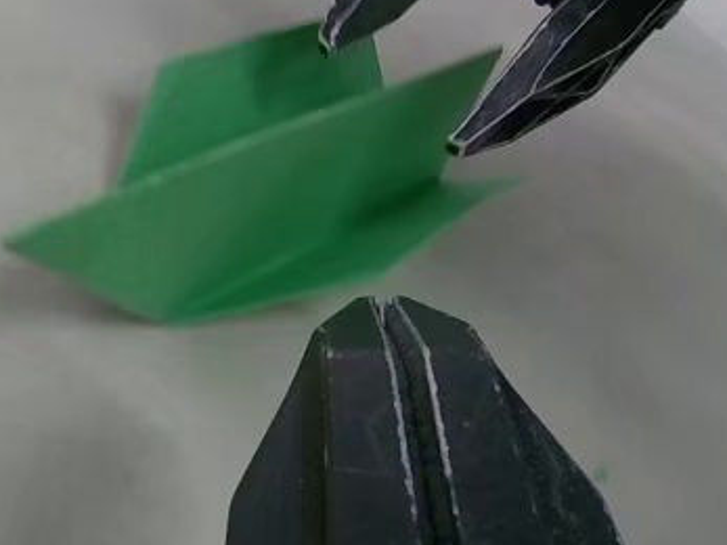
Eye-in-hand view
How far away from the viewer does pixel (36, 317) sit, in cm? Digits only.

15.1

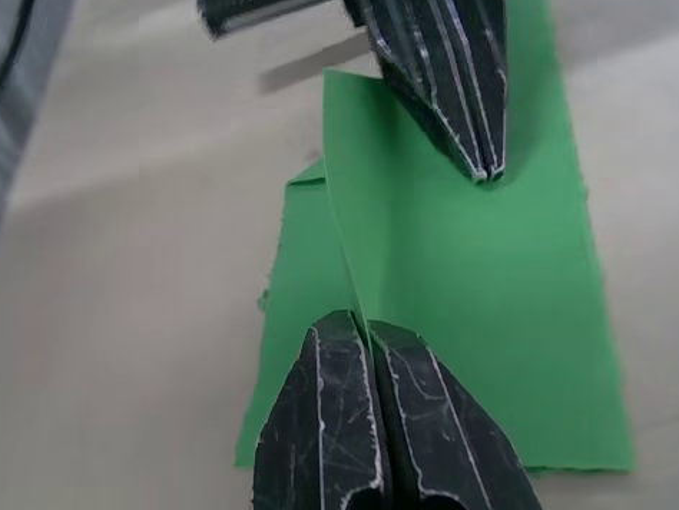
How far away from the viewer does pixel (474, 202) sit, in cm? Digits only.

13.4

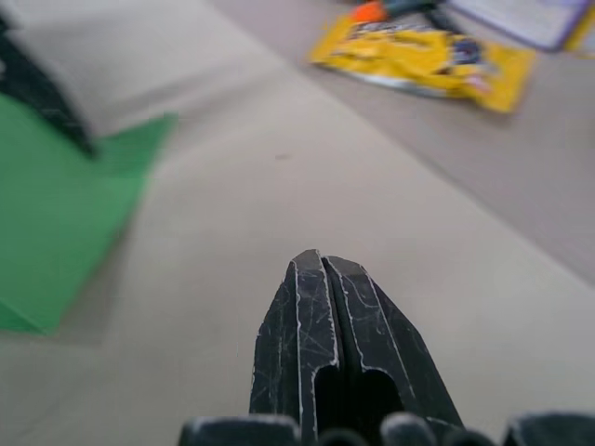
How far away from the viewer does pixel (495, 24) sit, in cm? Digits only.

29.5

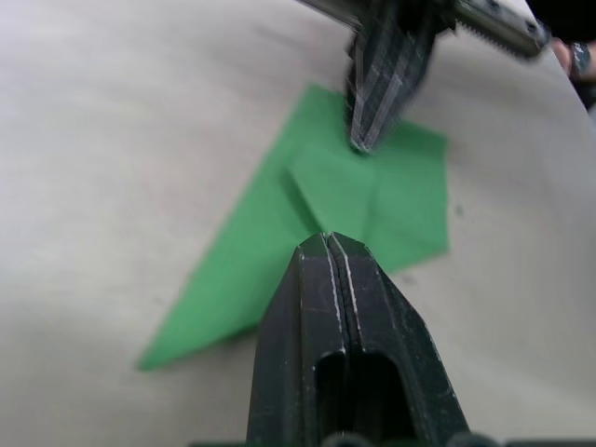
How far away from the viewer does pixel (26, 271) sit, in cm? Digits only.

9.4

